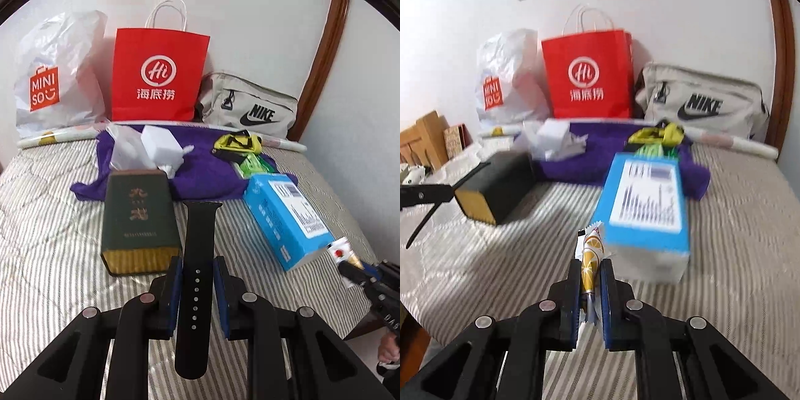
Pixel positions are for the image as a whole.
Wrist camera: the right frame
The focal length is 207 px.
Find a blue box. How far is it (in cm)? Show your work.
Pixel: (646, 199)
Opposite edges: (592, 217), (688, 217)
Span in the image = 688 - 592 = 96 px
Physical span: about 9.1 cm
Distance from the camera = focal length * physical span / span in the image = 207 * 9.1 / 96 = 19.6 cm
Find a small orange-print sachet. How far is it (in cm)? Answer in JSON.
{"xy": [591, 256], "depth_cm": 11.9}
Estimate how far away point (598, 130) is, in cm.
46.1
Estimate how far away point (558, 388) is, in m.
0.127
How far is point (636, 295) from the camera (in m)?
0.186
